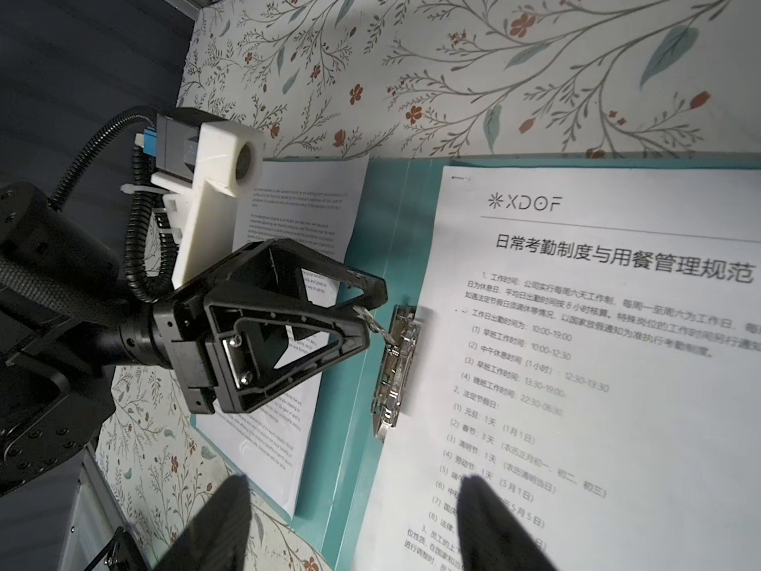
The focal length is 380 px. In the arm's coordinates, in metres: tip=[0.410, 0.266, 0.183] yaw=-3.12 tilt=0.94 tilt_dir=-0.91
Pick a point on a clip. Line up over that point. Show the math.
Clip: pixel (395, 371)
Spot straight below the gripper: (534, 427)
Error right in the picture: about -0.092 m
Error up in the picture: about 0.031 m
Picture right, in the arm's axes = (cos(yaw), sin(yaw)) = (cos(-3.12), sin(-3.12)) = (-1.000, -0.022)
Picture up, in the arm's axes = (-sin(yaw), cos(yaw)) = (0.022, -1.000)
Move = error right * picture right + error up * picture up = -0.092 * (-1.000, -0.022) + 0.031 * (0.022, -1.000) = (0.093, -0.029) m
Goal = tip + move = (0.410, 0.266) + (0.093, -0.029) = (0.503, 0.237) m
Distance to move = sqrt(0.093^2 + (-0.029)^2) = 0.097 m
Lined up already (within 0.02 m)? 0.097 >= 0.02, so no
